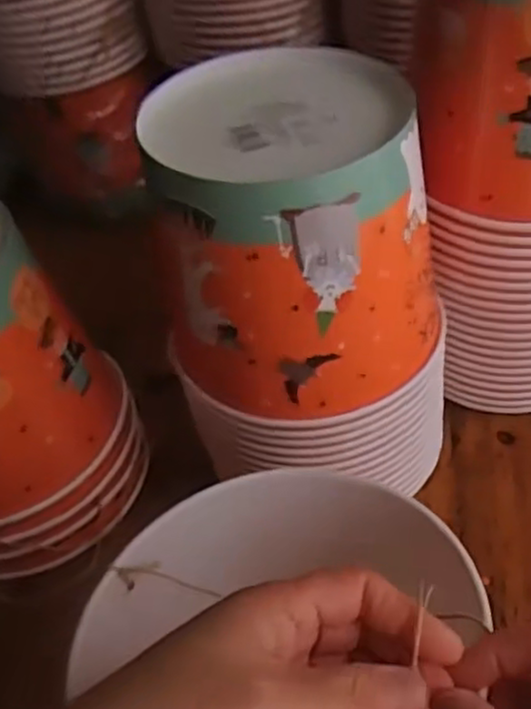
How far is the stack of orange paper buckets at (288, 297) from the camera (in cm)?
40.9
